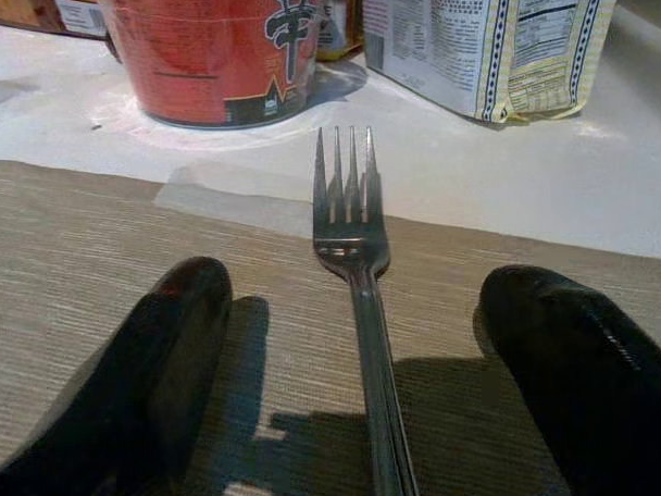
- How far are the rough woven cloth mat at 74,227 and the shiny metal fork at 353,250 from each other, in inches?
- 3.9 in
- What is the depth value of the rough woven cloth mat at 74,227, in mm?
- 152 mm
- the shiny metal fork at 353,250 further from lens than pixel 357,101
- no
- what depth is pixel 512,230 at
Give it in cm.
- 16.1 cm
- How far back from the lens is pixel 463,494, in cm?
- 8.8 cm
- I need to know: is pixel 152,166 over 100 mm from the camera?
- yes
